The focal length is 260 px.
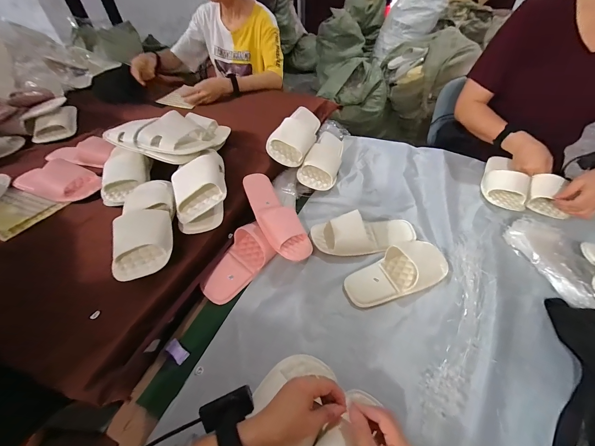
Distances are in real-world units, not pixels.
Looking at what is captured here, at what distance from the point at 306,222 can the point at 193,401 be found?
1.377ft

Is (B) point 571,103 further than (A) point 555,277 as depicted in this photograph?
Yes

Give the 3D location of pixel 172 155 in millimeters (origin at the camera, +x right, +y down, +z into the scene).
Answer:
(-283, -153, 595)

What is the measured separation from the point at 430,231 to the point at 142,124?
0.711m

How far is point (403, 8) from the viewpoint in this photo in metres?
2.138

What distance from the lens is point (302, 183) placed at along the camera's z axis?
0.703 m

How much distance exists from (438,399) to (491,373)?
10.1 cm

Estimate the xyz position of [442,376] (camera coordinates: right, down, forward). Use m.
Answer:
(0.231, 0.244, 0.418)

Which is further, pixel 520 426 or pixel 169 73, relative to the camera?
pixel 169 73

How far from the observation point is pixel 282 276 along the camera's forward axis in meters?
0.559

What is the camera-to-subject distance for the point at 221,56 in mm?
1104

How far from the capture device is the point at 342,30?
2.199 meters

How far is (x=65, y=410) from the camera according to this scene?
633 millimetres

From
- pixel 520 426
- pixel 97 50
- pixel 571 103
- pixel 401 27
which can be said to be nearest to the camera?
pixel 520 426

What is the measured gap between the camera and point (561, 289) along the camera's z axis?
0.503 meters

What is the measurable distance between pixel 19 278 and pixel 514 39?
4.394 feet

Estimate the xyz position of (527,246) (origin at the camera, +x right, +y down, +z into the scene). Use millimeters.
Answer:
(484, 50, 553)

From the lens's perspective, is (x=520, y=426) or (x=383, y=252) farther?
(x=383, y=252)

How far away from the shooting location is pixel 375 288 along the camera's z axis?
533mm

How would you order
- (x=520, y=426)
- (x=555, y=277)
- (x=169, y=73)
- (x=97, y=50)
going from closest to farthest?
(x=520, y=426) → (x=555, y=277) → (x=169, y=73) → (x=97, y=50)

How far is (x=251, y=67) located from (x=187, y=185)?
2.661ft

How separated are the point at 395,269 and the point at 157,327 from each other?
1.508 feet

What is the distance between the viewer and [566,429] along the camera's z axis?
0.380m
